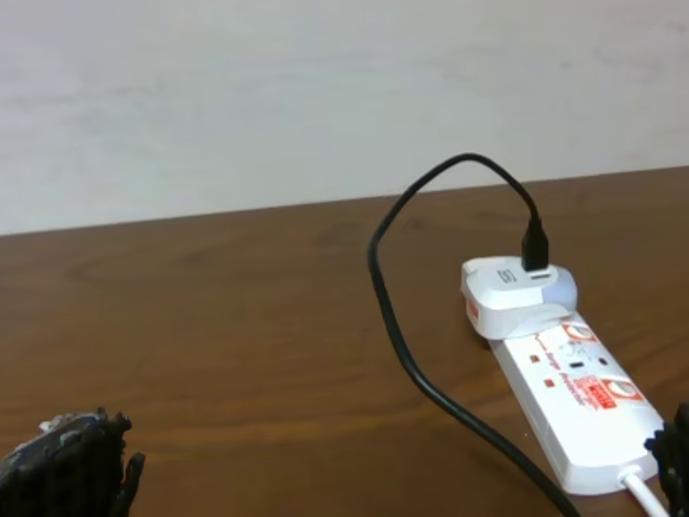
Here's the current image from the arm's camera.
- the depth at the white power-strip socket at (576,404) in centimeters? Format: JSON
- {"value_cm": 29.5}
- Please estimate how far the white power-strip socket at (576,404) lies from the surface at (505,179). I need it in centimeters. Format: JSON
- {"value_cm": 38.6}
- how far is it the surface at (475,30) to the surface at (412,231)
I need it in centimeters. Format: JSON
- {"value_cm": 21.9}
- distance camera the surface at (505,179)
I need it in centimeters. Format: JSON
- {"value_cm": 63.3}
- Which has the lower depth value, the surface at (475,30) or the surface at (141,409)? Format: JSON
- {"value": "surface at (141,409)"}
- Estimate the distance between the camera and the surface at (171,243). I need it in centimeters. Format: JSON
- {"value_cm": 58.2}
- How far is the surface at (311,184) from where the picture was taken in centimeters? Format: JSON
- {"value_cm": 62.6}
